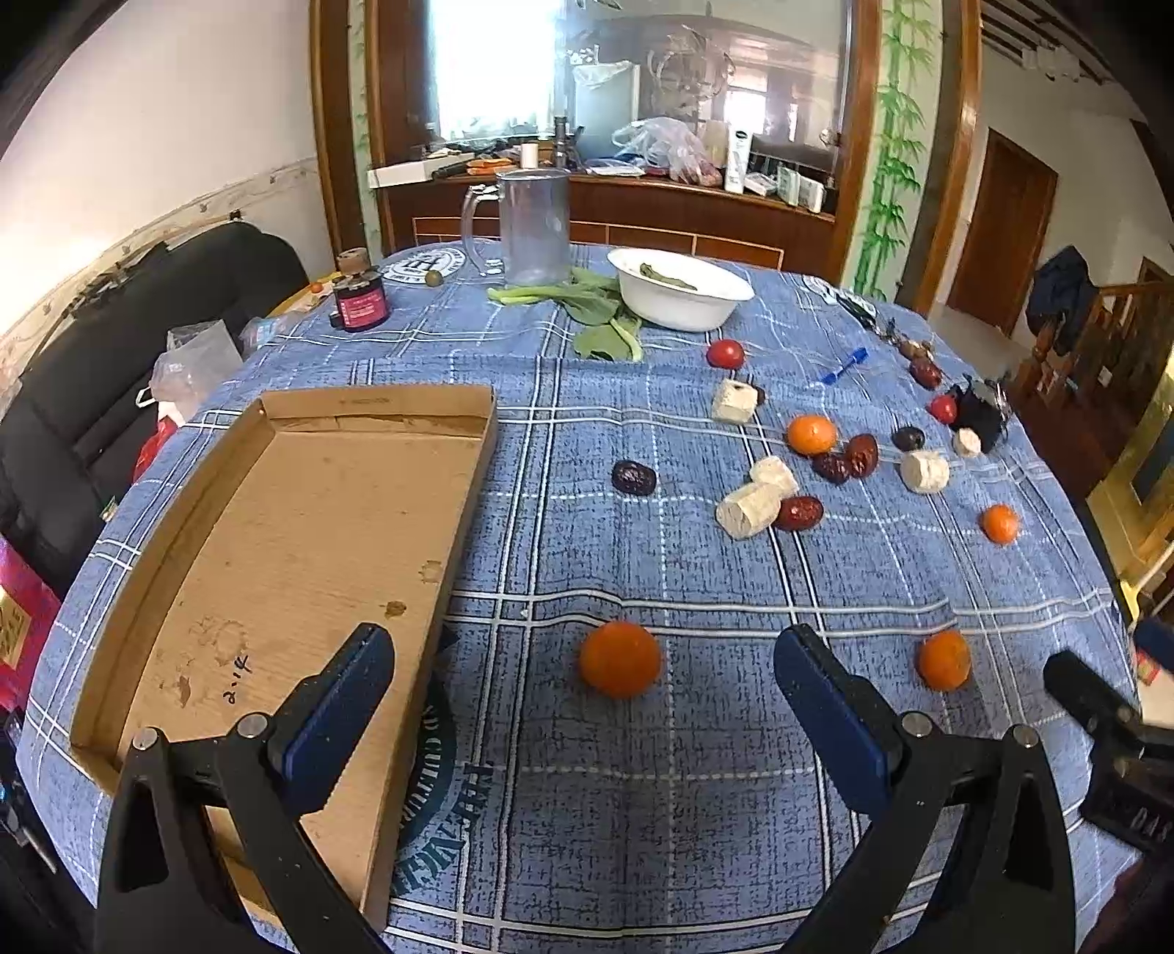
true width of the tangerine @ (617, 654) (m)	0.032
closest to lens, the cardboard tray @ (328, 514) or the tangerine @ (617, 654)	tangerine
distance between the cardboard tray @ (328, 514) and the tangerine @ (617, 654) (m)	0.194
